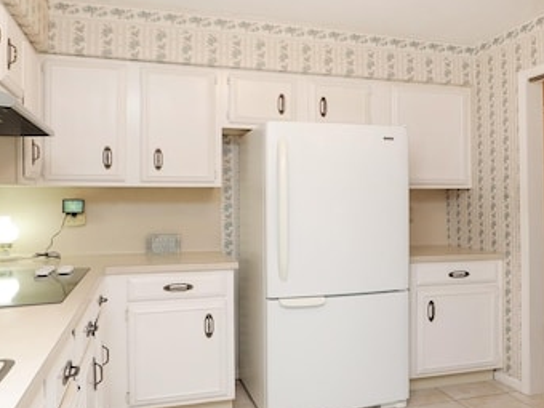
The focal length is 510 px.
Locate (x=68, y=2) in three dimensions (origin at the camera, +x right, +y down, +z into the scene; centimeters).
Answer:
(-107, -107, 282)

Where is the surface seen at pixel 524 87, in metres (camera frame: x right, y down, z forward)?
(1.51, -0.70, 2.94)

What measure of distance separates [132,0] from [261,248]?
1.49 metres

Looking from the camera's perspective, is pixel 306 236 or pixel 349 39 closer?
pixel 306 236

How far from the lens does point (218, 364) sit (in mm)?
2710

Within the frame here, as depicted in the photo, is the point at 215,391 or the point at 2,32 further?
the point at 215,391

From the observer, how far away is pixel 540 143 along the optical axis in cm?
295

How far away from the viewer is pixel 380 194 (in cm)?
271

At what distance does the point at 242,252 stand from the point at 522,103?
75.4 inches

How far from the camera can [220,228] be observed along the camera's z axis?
330 centimetres

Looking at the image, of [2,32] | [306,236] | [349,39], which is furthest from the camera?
[349,39]

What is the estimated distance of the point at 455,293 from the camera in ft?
9.98

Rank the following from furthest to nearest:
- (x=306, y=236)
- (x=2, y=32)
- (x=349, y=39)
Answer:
(x=349, y=39) → (x=306, y=236) → (x=2, y=32)

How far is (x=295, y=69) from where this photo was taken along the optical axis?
3102 mm

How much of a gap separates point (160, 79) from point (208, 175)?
0.59m

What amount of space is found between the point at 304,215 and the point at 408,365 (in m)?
1.11

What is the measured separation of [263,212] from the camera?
264cm

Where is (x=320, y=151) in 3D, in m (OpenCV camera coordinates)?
(0.26, -0.27, 2.63)

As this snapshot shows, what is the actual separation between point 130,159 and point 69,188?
0.49 m

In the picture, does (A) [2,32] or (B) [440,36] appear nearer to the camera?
(A) [2,32]

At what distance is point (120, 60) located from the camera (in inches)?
114

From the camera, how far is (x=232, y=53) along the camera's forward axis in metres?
3.02

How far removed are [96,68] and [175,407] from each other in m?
1.85
